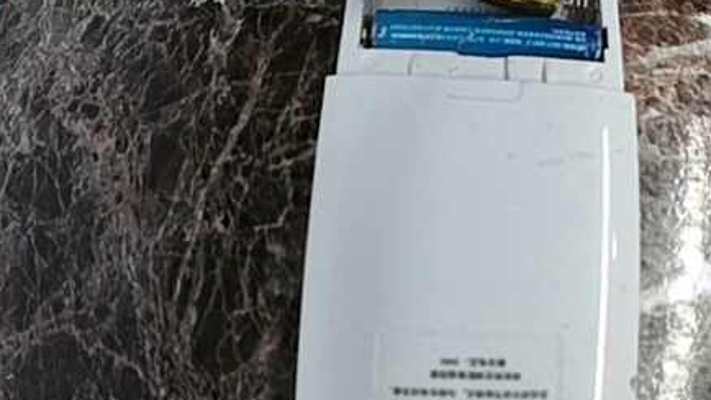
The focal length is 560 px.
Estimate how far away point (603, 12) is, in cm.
9.9
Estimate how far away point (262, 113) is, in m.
0.109
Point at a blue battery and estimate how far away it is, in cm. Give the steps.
Position in the image: (395, 30)
Endpoints: (366, 27), (604, 43)
Size in pixels = √((604 - 366)² + (43 - 27)²) = 239 px
Physical size ≈ 4.4 cm
Distance = focal length × physical size / size in pixels = 560 × 4.4 / 239 = 10.3 cm
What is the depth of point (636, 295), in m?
0.087
